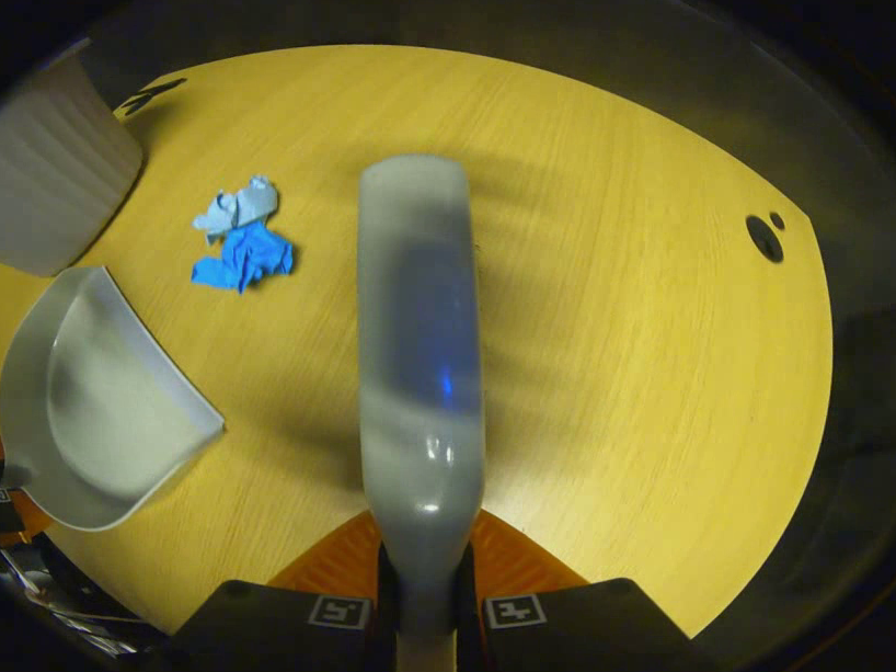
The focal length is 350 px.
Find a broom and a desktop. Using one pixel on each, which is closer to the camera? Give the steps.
Broom: pixel (418, 367), depth ≈ 9.2 cm
Desktop: pixel (646, 367), depth ≈ 17.3 cm
Comparison: 9.2 < 17.3
Answer: broom
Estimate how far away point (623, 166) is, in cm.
19.8
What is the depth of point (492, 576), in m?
0.081
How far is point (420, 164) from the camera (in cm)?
10.0
